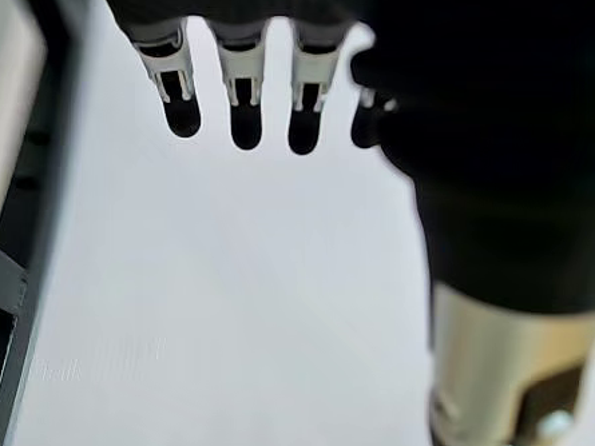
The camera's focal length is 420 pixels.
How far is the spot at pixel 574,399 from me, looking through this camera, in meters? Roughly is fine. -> Roughly 0.07 m from the viewpoint.
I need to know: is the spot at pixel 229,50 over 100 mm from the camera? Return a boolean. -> true
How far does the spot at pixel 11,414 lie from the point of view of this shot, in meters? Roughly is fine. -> The depth is 0.19 m.
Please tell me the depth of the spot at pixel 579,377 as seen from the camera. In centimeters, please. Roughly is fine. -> 7 cm, roughly.
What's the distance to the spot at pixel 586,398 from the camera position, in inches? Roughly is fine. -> About 9 in from the camera.
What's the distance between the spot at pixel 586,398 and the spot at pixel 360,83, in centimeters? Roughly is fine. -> Somewhere around 26 cm.
